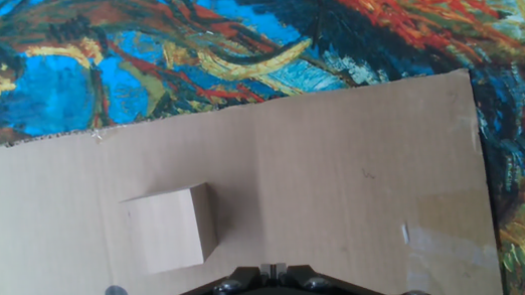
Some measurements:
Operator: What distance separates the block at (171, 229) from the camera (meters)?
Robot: 0.358 meters
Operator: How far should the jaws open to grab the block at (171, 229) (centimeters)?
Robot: 6.7 centimeters
